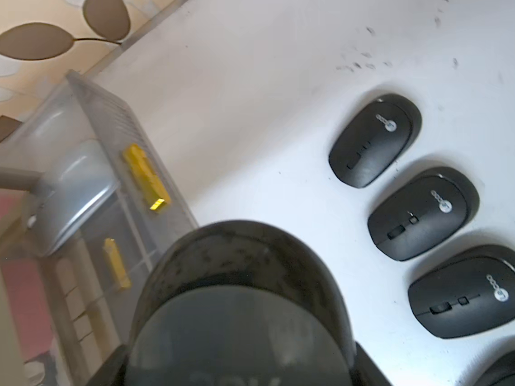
Judging by the image, how wide do you think the black mouse at 383,129 is? Roughly is fine. 55 mm.
what depth is the black mouse at 383,129 at
Roughly is fine. 298 mm.
